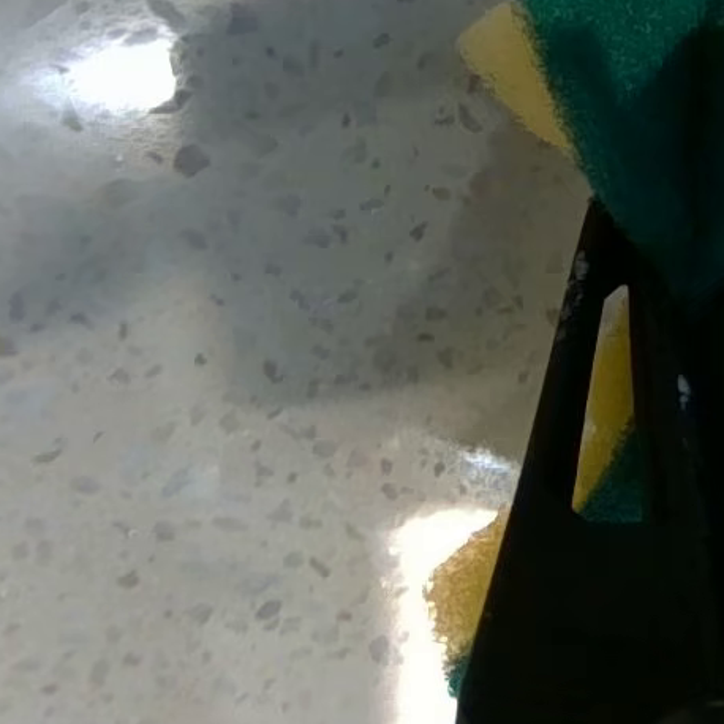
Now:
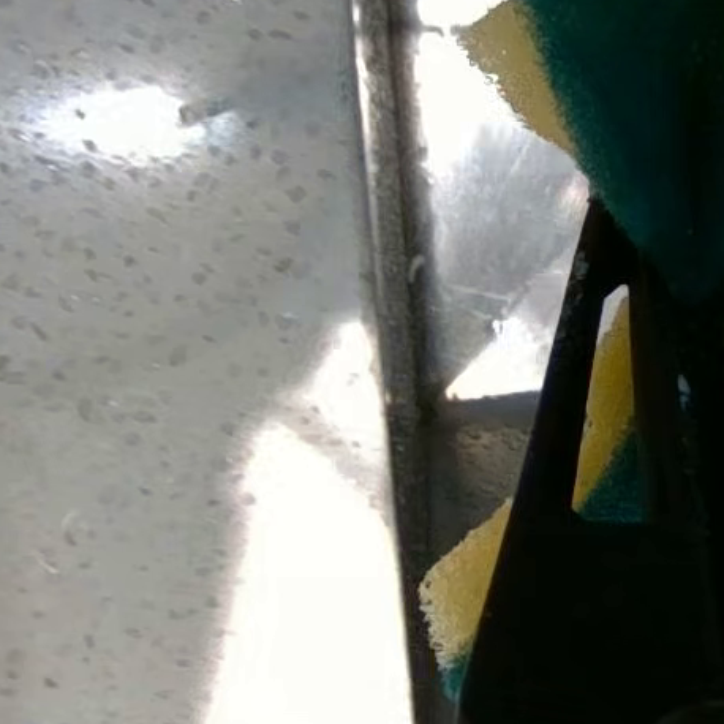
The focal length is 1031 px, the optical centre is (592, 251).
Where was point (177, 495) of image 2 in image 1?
out of view
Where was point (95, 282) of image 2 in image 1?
[395, 491]
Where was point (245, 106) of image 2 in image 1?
hidden
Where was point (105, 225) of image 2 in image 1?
[408, 419]
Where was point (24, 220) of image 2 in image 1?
[301, 424]
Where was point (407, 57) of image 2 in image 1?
hidden
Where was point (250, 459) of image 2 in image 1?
hidden
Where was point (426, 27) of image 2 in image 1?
hidden
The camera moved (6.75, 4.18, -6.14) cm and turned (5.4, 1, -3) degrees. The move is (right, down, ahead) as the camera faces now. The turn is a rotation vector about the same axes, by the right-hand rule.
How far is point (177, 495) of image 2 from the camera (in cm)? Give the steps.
Match in image 1: out of view, so can't triangulate
Depth by eye ≈ 22.7 cm
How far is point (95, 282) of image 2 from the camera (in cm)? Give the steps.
Match in image 1: (395, 491)
Lens distortion: small
Without the rotation = (395, 491) rotated by (-5.4, -1, 3) degrees = (355, 586)
Disparity in y = 586 - 282 = 304 px
Pixels from centre = 586 - 251 = 335 px
Depth = (focal length * move down - pixels from centre * move ahead) / disparity = (1031 * 4.18 - 335 * (-6.14)) / 304 = (4309.58 - (-2056.9)) / 304 = 6366.48 / 304 = 20.9 cm
